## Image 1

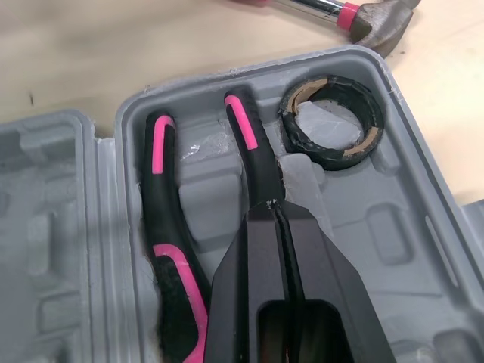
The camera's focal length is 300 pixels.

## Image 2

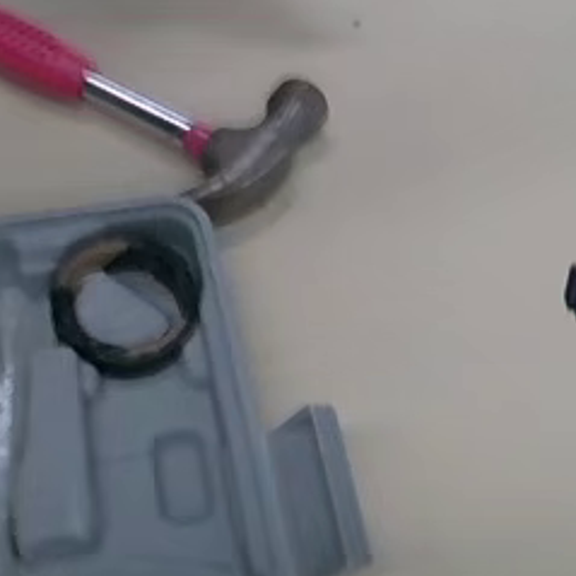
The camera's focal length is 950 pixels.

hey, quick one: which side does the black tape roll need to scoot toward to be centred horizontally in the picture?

right

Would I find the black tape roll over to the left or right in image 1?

right

